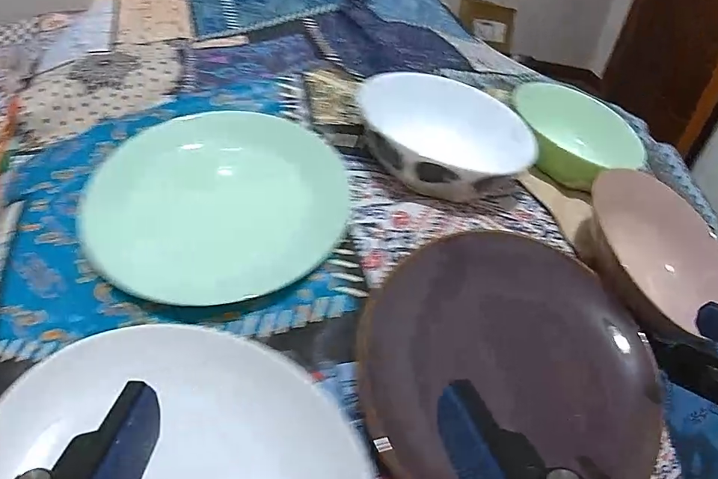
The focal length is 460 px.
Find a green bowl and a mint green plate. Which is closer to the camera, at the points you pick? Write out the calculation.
Green bowl: at (583, 138), depth ≈ 40.9 cm
Mint green plate: at (214, 209), depth ≈ 30.9 cm
Compare the depths: 30.9 < 40.9
Closer: mint green plate
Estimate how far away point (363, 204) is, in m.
0.314
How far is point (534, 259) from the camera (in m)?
0.268
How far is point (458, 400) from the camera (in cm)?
9.7
